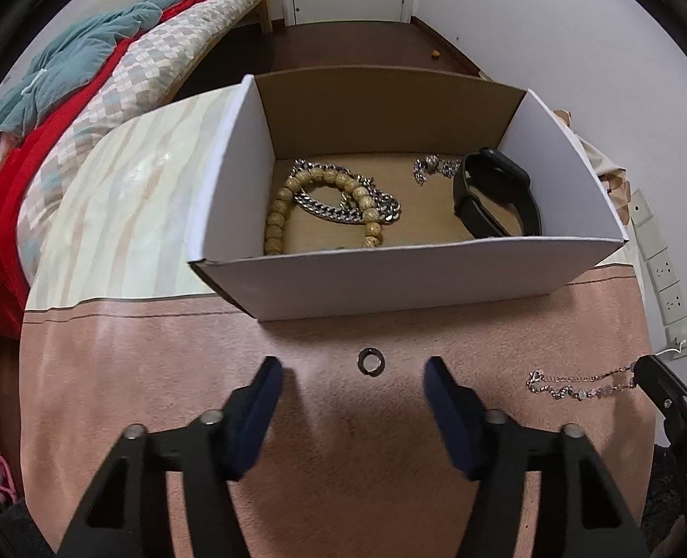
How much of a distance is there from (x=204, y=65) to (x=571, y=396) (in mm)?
1918

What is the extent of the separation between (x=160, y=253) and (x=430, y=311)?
0.165 meters

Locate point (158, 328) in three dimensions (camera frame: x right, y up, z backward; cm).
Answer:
(-10.6, -2.7, -13.5)

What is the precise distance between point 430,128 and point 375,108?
40mm

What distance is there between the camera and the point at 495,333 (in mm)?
133

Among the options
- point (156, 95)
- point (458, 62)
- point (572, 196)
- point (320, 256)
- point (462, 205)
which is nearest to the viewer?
point (320, 256)

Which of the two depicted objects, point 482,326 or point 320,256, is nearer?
point 320,256

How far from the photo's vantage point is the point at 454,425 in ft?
0.248

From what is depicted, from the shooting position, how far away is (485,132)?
160 mm

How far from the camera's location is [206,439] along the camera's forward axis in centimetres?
6.2

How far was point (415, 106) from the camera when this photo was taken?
0.145 meters

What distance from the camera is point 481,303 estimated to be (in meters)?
0.139

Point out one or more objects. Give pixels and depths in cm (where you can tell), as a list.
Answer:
- black band (493, 195)
- ring (372, 362)
- curb chain (350, 207)
- box (396, 278): 9.6 cm

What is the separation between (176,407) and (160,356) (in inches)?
1.18

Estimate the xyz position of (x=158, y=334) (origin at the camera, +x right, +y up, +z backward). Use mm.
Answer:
(-105, -31, -133)

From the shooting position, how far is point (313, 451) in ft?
0.370

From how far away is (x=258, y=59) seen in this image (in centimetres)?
111.9

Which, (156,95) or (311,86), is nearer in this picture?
(311,86)
